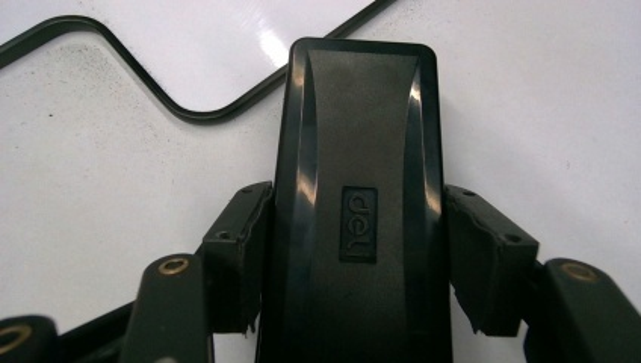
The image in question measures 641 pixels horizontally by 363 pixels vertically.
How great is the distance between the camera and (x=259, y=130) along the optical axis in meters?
0.126

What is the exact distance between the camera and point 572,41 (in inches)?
5.53

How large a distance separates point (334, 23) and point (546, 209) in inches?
4.29

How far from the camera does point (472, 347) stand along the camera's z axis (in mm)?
98

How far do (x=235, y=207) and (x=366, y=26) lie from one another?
0.104 meters

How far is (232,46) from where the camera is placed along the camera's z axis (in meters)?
0.133

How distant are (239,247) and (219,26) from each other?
4.34 inches

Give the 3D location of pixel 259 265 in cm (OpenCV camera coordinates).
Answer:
(-1.4, 1.9, 7.4)

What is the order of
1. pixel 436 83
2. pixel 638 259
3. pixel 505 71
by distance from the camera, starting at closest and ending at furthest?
1. pixel 436 83
2. pixel 638 259
3. pixel 505 71

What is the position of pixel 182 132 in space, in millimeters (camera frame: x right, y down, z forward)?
(-53, -19, 125)

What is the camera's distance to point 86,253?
0.111 meters

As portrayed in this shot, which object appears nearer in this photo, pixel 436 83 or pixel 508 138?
pixel 436 83

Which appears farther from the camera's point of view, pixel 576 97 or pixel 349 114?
pixel 576 97

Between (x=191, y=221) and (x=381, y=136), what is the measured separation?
7.3cm

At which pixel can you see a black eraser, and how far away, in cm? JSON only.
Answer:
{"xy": [356, 188], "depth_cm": 8.2}

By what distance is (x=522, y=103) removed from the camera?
0.131 metres

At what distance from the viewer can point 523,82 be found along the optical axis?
13.4 cm

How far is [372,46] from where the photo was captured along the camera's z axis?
9.2cm
